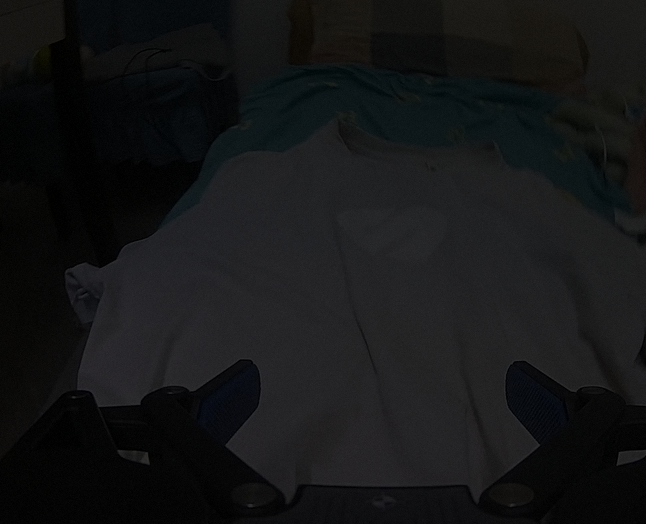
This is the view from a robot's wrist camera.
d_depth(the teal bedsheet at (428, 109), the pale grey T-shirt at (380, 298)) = 407 mm.
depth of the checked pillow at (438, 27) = 907 mm.
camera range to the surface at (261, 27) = 1204 mm.
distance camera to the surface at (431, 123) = 684 mm.
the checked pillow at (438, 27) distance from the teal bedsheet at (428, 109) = 338 mm.
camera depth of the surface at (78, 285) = 374 mm.
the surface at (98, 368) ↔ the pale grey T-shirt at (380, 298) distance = 220 mm.
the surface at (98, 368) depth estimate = 289 mm.
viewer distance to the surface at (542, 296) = 316 mm.
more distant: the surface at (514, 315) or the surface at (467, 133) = The surface at (467, 133).
